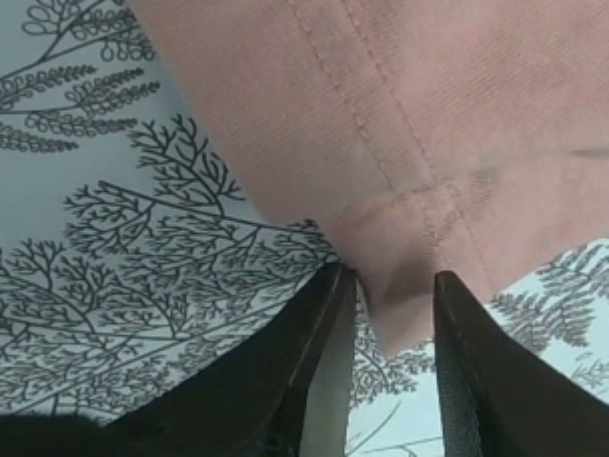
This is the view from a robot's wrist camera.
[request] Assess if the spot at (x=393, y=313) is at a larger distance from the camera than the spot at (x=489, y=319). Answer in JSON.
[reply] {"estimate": true}
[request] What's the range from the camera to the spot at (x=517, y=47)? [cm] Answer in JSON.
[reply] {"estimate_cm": 12.2}
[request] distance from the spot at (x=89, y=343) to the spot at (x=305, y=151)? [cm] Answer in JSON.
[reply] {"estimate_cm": 5.9}
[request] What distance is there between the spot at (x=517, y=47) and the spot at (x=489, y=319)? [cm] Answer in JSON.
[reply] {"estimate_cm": 4.4}
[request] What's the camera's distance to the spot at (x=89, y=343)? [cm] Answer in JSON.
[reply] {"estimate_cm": 15.3}
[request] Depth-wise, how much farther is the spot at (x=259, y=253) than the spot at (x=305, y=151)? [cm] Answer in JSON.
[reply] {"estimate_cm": 2.3}
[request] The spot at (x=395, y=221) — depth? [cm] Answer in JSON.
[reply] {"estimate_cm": 14.0}
